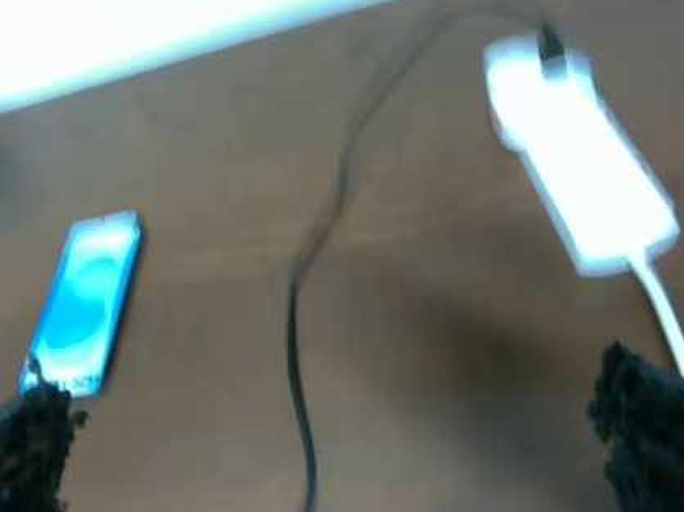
From where the picture was taken, the phone at (72, 344) is about 40.5 cm away.
The lateral move that lines the hand up with the phone at (72, 344) is 18.3 cm to the left.
